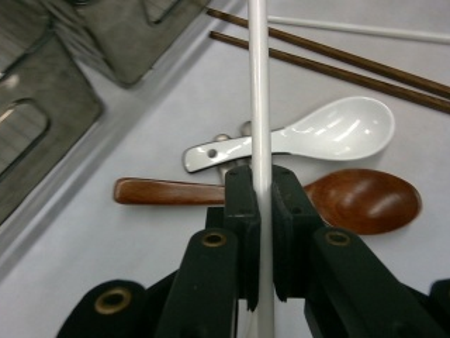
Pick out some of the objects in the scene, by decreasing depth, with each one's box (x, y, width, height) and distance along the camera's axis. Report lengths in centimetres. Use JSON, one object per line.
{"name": "white ceramic spoon", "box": [183, 96, 212, 76], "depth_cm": 19.7}
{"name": "transparent gray plastic container", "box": [39, 0, 169, 87], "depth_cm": 17.9}
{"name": "brown wooden spoon", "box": [114, 169, 308, 66], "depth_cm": 17.9}

